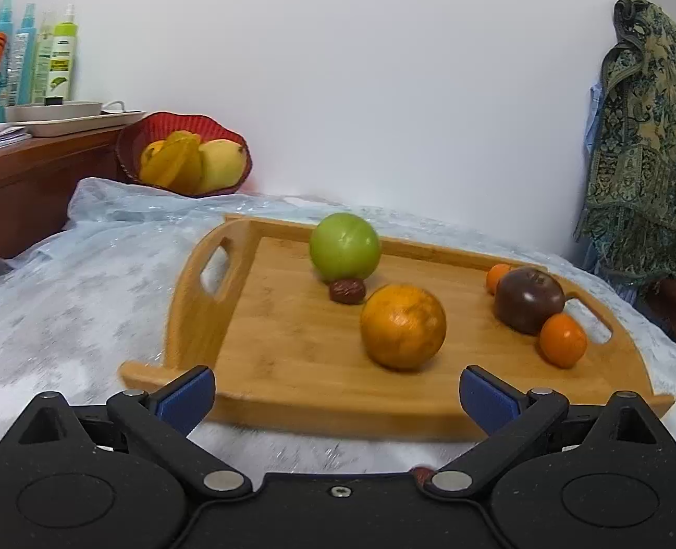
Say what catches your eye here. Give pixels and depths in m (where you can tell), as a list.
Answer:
- dark purple fruit (528, 300): 0.299 m
- wooden cabinet (3, 180)
- green apple (344, 253): 0.305 m
- wooden tray (196, 304): 0.229 m
- red date (347, 290): 0.301 m
- red basket (193, 125)

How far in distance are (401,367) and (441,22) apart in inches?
26.57

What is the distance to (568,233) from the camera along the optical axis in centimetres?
79.6

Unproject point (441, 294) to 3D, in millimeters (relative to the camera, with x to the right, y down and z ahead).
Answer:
(97, 18, 355)

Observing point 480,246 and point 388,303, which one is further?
point 480,246

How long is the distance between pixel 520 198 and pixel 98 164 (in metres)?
0.798

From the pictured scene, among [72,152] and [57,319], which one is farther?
[72,152]

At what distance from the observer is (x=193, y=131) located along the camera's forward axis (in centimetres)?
63.3

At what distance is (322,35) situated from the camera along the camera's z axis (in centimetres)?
61.8

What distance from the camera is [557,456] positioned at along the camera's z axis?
61mm

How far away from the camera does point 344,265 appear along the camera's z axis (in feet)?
1.007

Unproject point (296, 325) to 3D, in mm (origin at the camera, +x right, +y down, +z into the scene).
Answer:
(-29, 36, 269)

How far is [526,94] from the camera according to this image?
669 millimetres

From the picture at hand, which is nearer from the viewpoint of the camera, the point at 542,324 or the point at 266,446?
the point at 266,446

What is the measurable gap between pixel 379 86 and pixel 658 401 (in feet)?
2.158

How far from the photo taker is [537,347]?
295 mm

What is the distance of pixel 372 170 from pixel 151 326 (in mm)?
573

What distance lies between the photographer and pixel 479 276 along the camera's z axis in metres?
0.413
